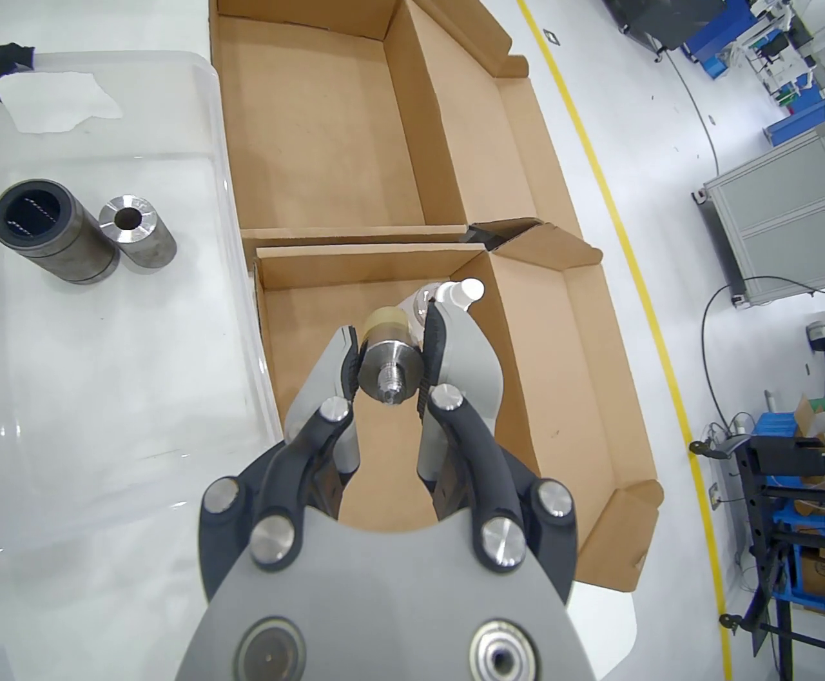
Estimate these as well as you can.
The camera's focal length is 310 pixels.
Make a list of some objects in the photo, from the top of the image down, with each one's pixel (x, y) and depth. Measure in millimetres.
- open cardboard box: [350, 120], 356 mm
- dark metal cylinder: [129, 222], 225 mm
- clear plastic bottle: [462, 294], 202 mm
- clear plastic tray: [122, 396], 238 mm
- open cardboard box: [570, 411], 353 mm

